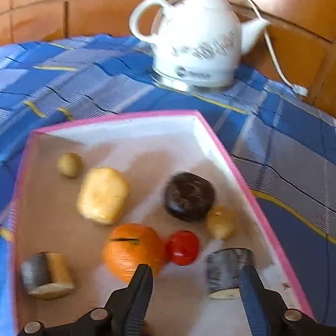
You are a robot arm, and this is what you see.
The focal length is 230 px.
<question>Can you measure the red fruit located at 183,247 to the white kettle located at 197,41? In inches, please. Just the number.</question>
<answer>12.0</answer>
<question>Which sits further from the lens, the red fruit located at 183,247 or the point at 268,212?</question>
<answer>point at 268,212</answer>
<question>How far does the white kettle located at 197,41 lie from the point of view of this shot? In inches, please. Just the number.</question>
<answer>12.5</answer>
<question>please estimate depth for the point at 167,150
In inches, please. Just the number.</question>
<answer>9.9</answer>
<question>Compare the point at 48,159 with the point at 123,102: which one is closer to the camera?</question>
<answer>point at 48,159</answer>
